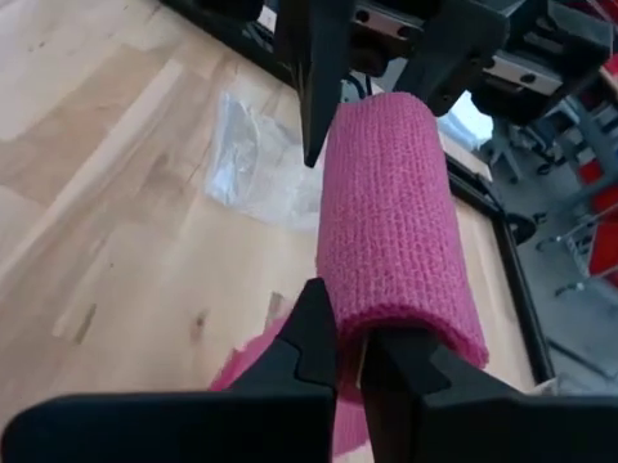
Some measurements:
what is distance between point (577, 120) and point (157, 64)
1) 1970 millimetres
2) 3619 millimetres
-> 2
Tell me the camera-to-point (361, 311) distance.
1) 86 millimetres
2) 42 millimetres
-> 1
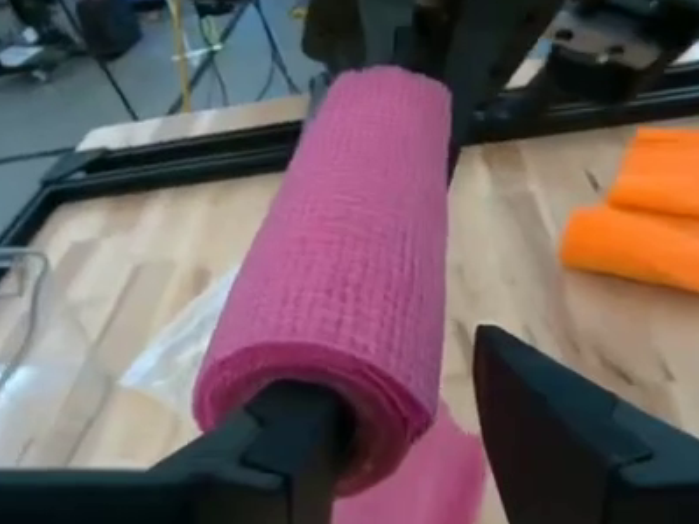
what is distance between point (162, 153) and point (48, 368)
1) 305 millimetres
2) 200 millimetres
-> 1
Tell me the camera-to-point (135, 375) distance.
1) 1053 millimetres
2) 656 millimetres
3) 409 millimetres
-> 3
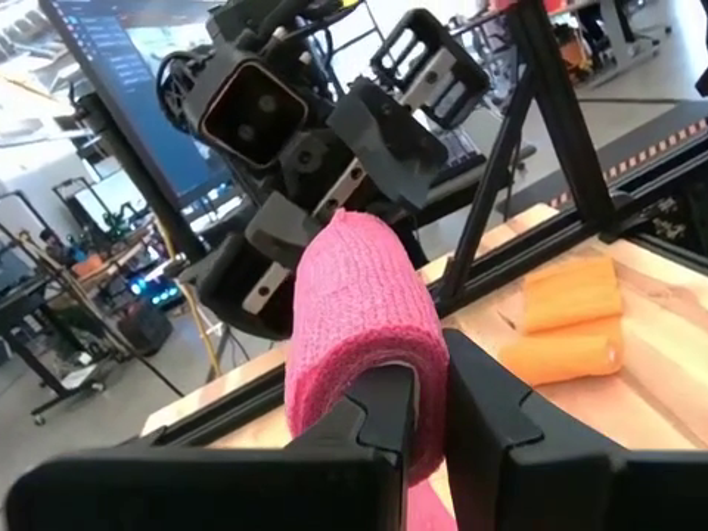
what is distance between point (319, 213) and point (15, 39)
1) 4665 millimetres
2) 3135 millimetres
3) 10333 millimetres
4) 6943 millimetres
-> 1
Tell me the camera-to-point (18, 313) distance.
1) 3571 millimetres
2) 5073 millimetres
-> 1
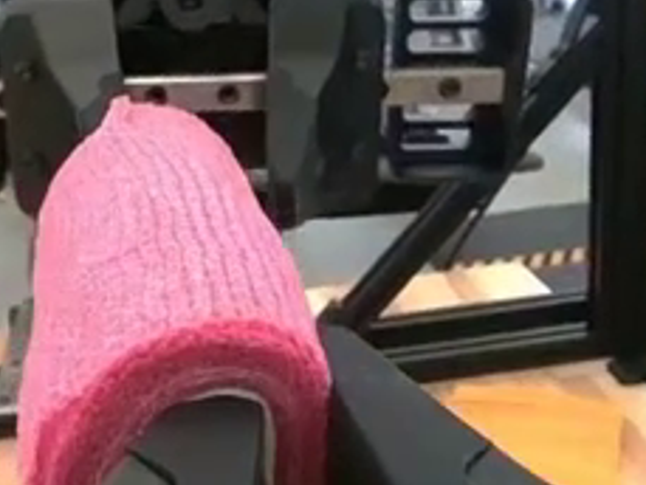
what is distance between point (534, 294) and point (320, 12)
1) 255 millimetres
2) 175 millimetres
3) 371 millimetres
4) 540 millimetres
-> 4
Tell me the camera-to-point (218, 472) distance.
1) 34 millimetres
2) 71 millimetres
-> 2
